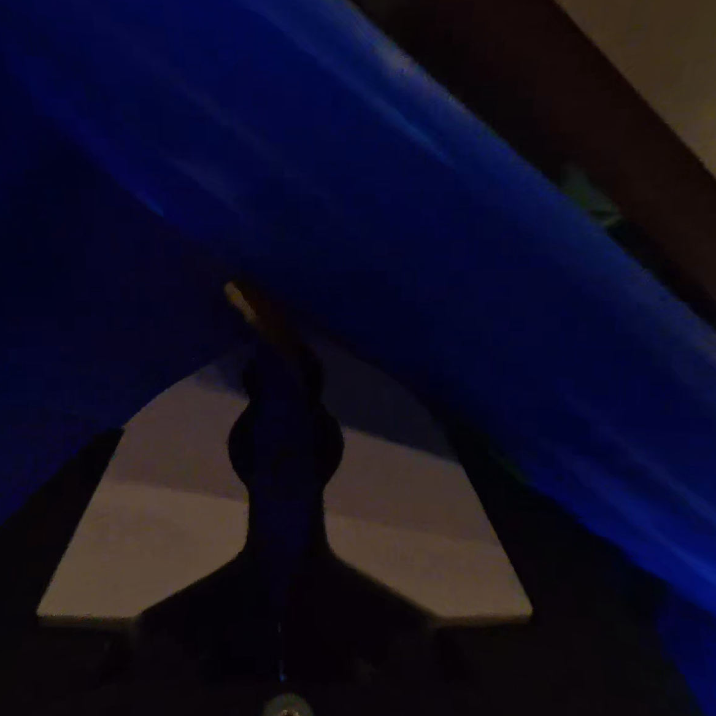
which farther the spot at (365, 424) vs the spot at (631, 26) - the spot at (631, 26)
the spot at (399, 388) vs the spot at (35, 639) closest - the spot at (35, 639)
the spot at (330, 523) z-depth - 7.4 centimetres
